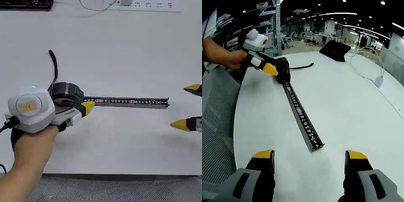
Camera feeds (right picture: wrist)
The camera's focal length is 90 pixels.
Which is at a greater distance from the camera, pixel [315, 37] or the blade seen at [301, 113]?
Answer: Pixel [315, 37].
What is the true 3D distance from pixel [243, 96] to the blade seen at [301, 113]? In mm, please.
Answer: Estimated: 238 mm.
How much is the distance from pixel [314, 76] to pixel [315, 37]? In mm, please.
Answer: 4387 mm
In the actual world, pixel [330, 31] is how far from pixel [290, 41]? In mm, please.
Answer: It comes to 2398 mm.
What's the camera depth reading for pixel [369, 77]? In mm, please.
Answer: About 374 mm from the camera.
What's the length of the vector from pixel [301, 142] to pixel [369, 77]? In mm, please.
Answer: About 470 mm.
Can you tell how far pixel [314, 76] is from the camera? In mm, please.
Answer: It's roughly 347 mm from the lens.
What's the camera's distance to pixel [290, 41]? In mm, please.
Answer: It's 4377 mm away.
